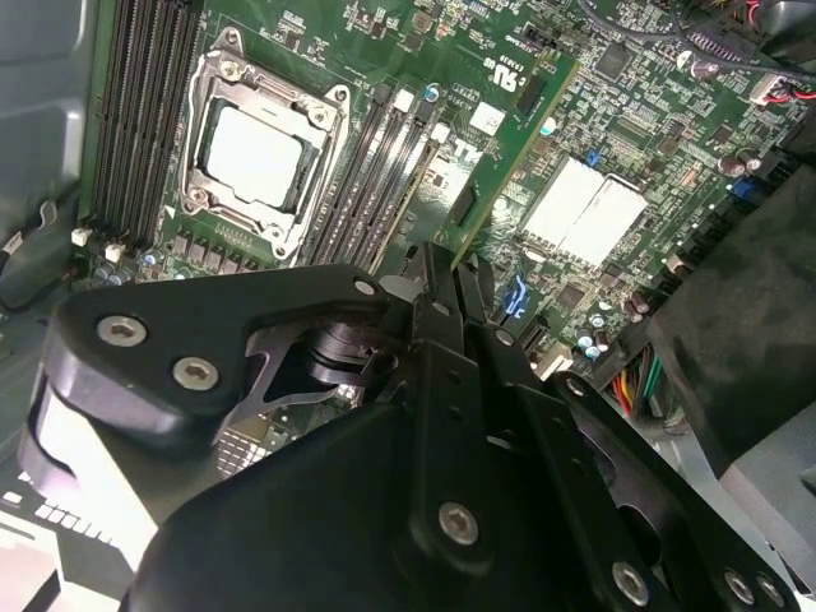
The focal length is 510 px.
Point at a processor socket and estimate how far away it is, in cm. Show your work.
Location: (254, 153)
Edges: (189, 109), (328, 180)
Size in the image = √((328 - 189)² + (180 - 109)²) = 156 px
Real size ≈ 7.6 cm
Distance = focal length × real size / size in the image = 510 × 7.6 / 156 = 24.8 cm
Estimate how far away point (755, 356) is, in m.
0.182
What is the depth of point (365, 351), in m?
0.121
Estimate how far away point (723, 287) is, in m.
0.211
